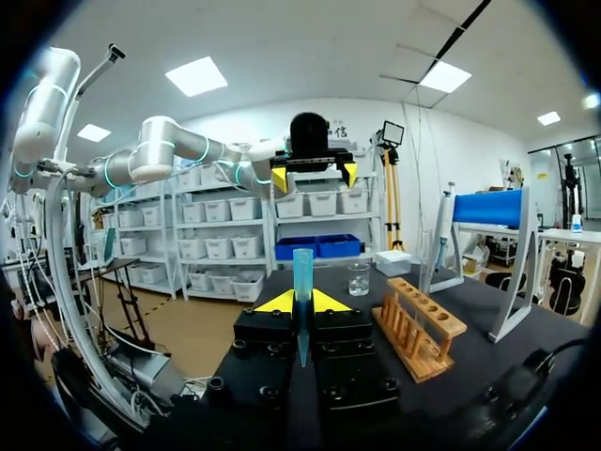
Of pixel (269, 119) and pixel (328, 243), nearest the camera position is pixel (328, 243).
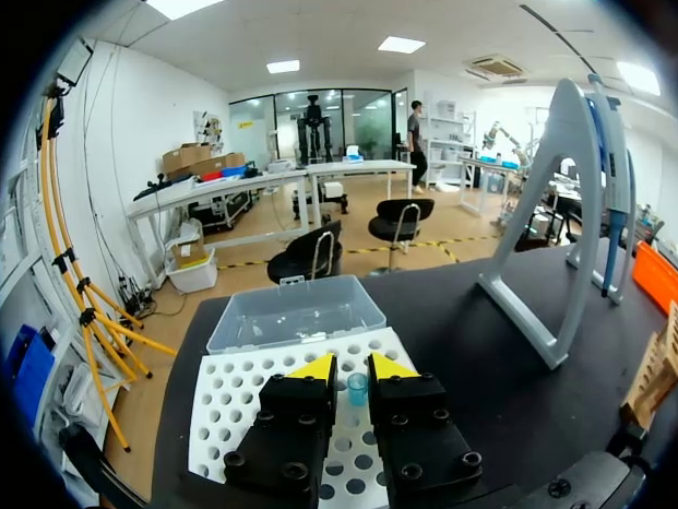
Of pixel (269, 150) and pixel (250, 451), nearest the camera position is pixel (250, 451).
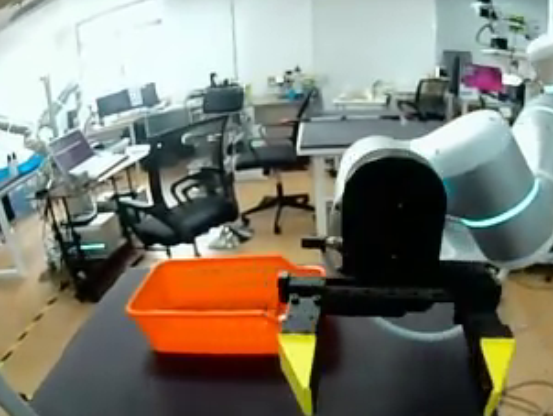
Of pixel (189, 206) and pixel (304, 363), nearest the camera position is pixel (304, 363).
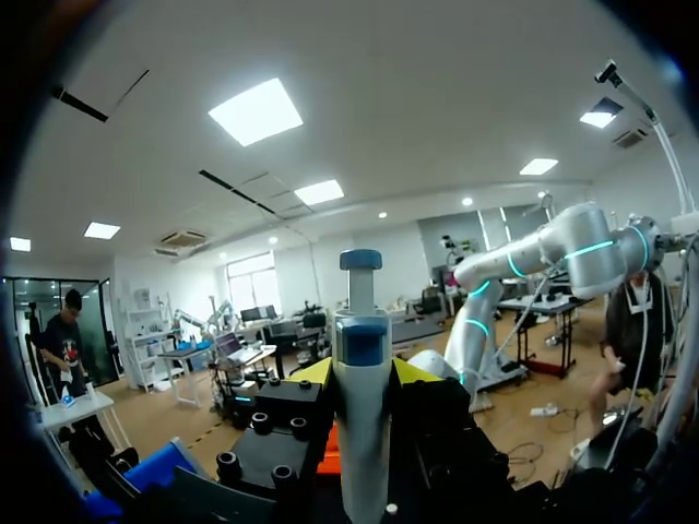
Of pixel (223, 426) and pixel (372, 357), nearest the camera position is pixel (372, 357).
